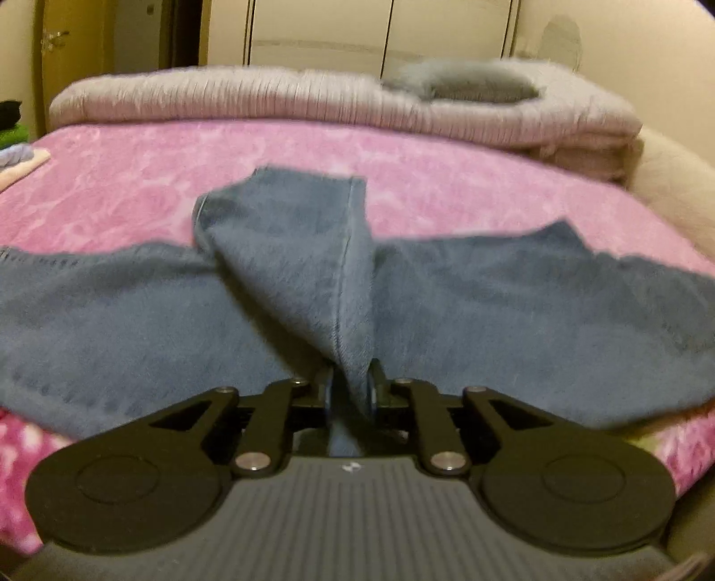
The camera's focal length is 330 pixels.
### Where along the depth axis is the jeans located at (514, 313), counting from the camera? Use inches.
It's roughly 8.9in from the lens.

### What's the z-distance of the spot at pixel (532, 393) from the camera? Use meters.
Roughly 0.164m.

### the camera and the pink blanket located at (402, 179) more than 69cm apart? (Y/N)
N

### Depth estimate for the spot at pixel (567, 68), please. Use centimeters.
127.0cm.

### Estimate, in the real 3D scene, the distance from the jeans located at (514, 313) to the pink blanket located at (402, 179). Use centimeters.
Estimated: 33.8cm.

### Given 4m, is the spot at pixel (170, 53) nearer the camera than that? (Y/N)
Y

